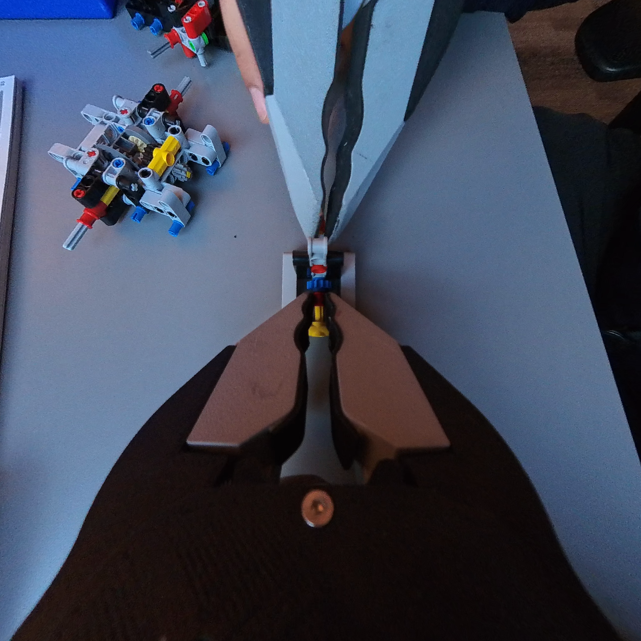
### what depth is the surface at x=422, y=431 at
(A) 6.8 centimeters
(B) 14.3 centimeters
A

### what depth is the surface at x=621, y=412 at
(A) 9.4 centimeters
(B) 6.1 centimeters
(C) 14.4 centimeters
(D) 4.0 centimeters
C

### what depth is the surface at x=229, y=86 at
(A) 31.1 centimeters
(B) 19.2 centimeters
B

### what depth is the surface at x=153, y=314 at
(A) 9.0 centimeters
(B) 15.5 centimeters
B

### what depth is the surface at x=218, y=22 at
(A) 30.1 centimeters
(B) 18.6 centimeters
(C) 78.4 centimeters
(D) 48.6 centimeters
B

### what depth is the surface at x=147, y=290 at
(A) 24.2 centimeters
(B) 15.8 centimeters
B

